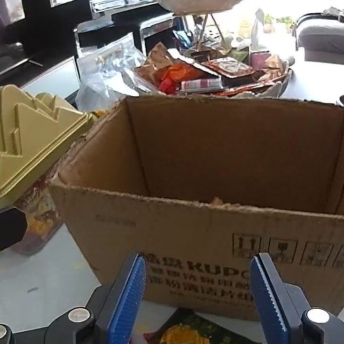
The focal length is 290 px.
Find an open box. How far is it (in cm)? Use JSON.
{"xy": [221, 225], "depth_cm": 16.0}
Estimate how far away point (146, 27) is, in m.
1.789
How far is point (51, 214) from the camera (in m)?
0.342
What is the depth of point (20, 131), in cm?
30.0
